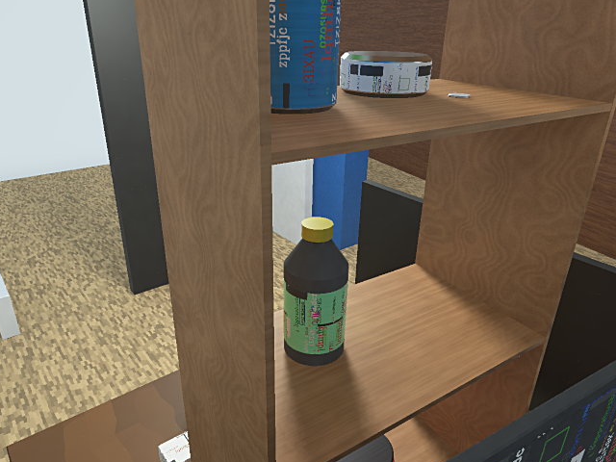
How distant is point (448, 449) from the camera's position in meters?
0.686

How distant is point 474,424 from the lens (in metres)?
0.642

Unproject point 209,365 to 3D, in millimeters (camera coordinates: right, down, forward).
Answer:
(-85, 117, 402)

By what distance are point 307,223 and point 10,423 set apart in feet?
5.905

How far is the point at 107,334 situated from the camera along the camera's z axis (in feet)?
7.128

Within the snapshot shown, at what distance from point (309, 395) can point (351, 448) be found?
0.221ft

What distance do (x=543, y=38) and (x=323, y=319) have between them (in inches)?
13.63

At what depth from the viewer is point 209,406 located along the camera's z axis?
0.433 m

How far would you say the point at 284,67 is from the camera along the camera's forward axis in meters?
0.320

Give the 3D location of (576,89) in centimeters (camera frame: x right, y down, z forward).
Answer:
(25.2, -13.2, 43.7)

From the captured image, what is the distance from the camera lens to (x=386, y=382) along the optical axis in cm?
44.9

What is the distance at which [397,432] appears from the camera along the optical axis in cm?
71.2

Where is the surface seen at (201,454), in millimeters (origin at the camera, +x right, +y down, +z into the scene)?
(-116, 245, 507)

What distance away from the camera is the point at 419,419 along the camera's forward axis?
2.418 ft

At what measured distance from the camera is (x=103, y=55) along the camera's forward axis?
200.4 cm
